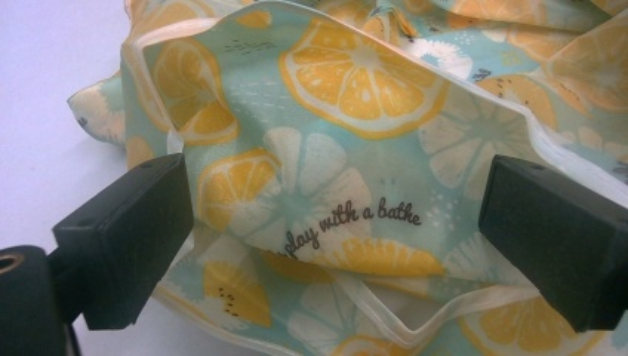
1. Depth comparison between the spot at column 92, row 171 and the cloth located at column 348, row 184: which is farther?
Probably the spot at column 92, row 171.
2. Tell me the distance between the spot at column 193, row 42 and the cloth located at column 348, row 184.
It's about 6.3 centimetres.
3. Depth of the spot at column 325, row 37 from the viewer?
9.8 centimetres.
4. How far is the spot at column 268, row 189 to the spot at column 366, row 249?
Looks like 3.3 centimetres.
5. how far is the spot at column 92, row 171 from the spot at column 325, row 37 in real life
Straight line: 12.2 centimetres.
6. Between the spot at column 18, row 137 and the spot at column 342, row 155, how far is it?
Roughly 17.1 centimetres in a straight line.
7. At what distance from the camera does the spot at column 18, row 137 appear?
Approximately 15.9 centimetres.
